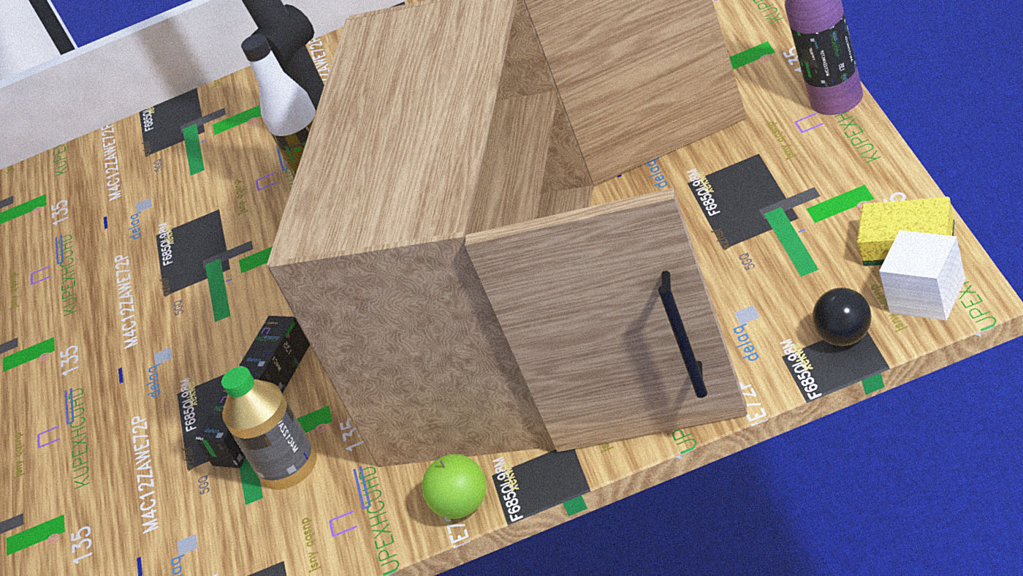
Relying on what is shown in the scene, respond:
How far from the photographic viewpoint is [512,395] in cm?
176.9

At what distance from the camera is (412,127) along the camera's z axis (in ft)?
5.838

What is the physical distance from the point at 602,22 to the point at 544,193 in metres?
0.231

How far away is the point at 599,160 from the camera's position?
81.45 inches

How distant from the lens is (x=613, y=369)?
1.724 metres

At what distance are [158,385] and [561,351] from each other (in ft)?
1.911

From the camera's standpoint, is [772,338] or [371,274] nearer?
[371,274]

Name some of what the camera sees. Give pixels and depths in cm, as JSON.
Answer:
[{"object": "ball", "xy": [842, 316], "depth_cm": 175.1}, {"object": "block", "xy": [922, 275], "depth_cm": 174.4}]

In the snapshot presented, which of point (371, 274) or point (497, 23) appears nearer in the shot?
point (371, 274)

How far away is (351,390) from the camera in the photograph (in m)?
1.795

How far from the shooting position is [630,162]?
208.3cm

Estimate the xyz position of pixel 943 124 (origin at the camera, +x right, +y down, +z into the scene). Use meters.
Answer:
(0.737, -0.279, 3.127)

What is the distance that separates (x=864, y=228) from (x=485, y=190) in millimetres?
389

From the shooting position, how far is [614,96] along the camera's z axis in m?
2.023

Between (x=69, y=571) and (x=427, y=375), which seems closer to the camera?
(x=427, y=375)

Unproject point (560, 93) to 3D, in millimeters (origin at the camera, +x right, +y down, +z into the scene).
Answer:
(53, -212, 2002)

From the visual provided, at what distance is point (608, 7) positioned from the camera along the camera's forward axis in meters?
1.954

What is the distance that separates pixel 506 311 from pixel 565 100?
0.407 meters
